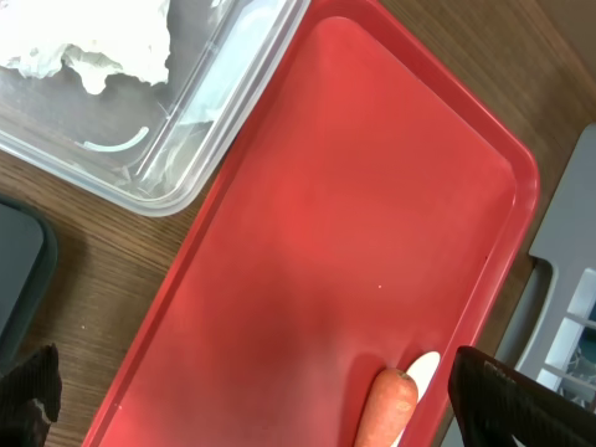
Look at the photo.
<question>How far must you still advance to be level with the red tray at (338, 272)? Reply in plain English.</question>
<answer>Along the gripper's pointing direction, the red tray lies ahead of the fingertips by 0.203 meters.</answer>
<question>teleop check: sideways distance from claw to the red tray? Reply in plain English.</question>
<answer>The arm's lateral step to align the jaws with the red tray is 0.065 meters right.</answer>
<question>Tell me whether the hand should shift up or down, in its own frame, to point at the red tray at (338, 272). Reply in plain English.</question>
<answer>For pointing at the red tray at (338, 272), the required vertical shift in the tool frame is down.</answer>
